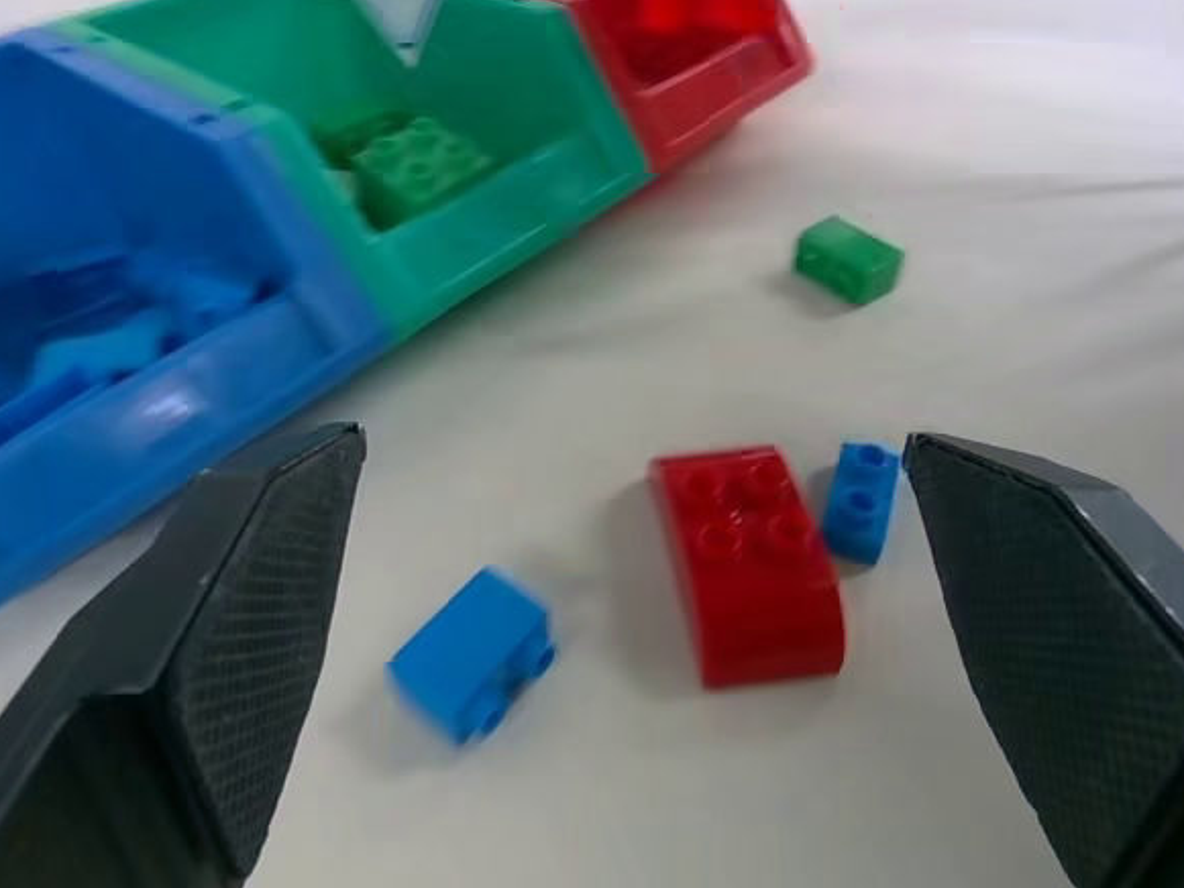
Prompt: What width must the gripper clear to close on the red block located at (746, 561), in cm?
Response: I'd put it at 3.3cm.

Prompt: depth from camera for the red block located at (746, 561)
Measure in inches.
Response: Somewhere near 7.1in.

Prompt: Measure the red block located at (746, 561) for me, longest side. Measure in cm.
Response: Around 5.6cm, longest side.

